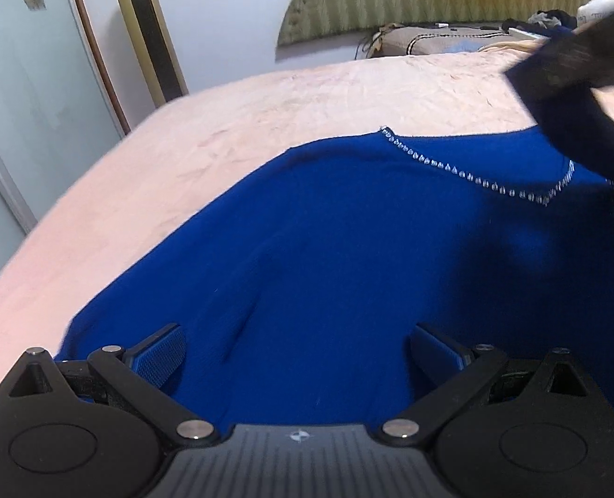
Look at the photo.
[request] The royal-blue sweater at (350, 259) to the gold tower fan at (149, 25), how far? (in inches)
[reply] Close to 45.9 inches.
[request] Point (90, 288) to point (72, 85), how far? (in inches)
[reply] Close to 46.6 inches.
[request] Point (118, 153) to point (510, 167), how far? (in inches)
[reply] Close to 20.3 inches.
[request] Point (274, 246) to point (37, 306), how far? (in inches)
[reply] Close to 8.2 inches.
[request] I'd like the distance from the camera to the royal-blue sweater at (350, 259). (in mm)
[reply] 197 millimeters from the camera.
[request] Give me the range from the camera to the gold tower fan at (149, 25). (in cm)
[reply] About 91.1 centimeters from the camera.
